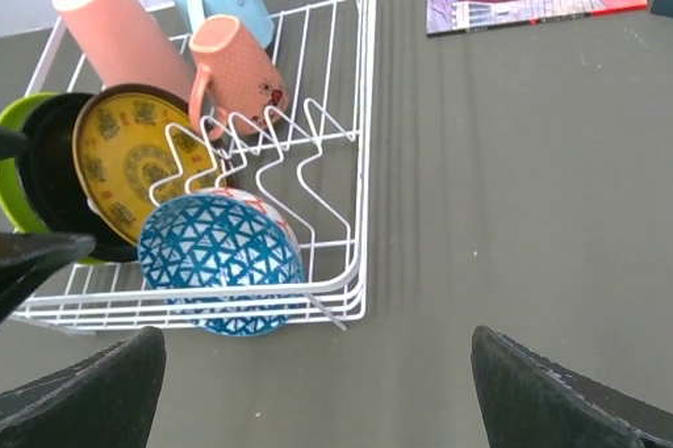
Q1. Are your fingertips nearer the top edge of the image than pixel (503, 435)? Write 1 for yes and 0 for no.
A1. 1

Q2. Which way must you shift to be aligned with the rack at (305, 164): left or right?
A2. left

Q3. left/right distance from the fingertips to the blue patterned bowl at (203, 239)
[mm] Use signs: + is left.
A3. 88

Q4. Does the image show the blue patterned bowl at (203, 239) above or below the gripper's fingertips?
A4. above

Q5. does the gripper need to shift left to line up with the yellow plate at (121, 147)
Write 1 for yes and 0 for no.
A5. 1

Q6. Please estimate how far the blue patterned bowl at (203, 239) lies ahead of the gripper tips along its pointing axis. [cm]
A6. 17.6

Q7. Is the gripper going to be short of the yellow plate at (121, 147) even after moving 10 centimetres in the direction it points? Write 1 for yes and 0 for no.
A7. 1

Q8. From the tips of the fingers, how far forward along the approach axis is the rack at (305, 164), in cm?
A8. 30.0

